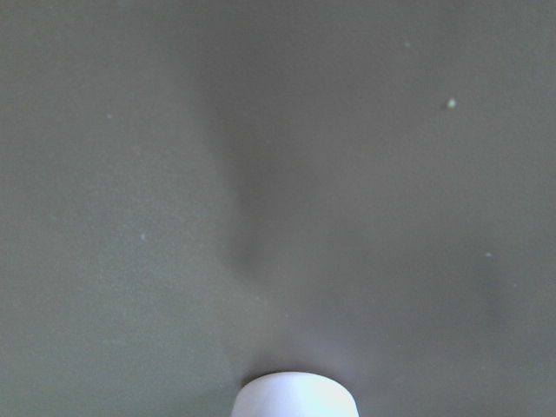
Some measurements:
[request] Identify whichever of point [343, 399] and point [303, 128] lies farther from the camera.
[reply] Point [343, 399].
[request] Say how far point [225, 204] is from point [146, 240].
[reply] Roughly 3.2 cm.
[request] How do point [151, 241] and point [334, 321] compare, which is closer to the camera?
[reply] Point [151, 241].
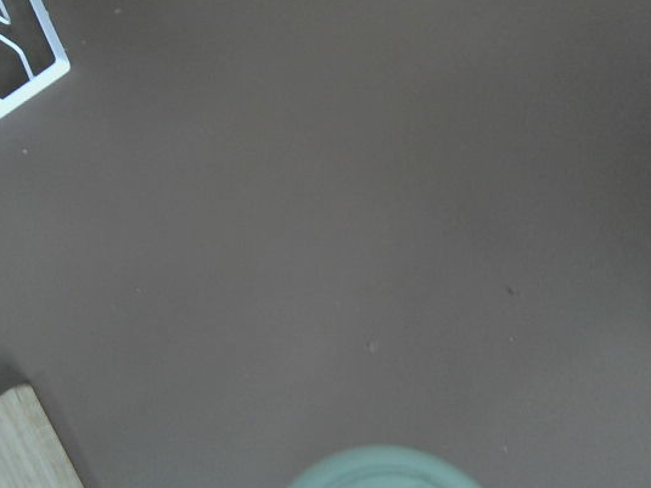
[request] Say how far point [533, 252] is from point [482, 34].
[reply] Roughly 14.0 cm.
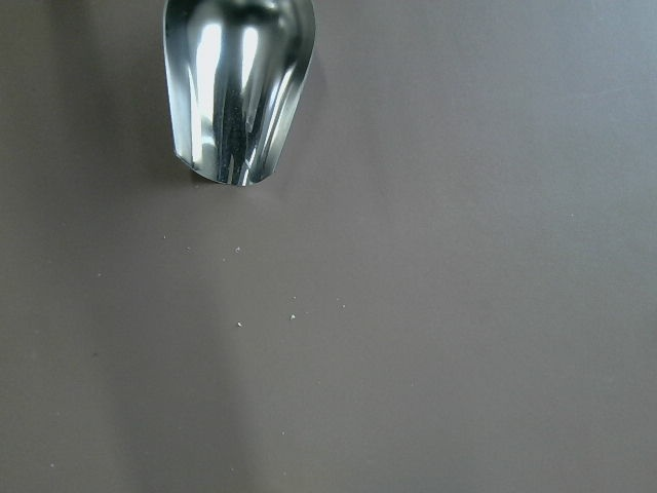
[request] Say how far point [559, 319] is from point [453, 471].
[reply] Roughly 14.1 cm.
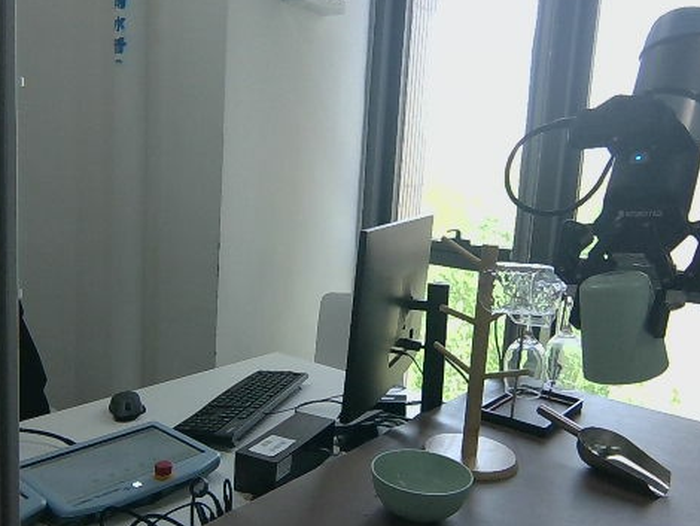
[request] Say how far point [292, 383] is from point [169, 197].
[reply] Roughly 121.5 cm.
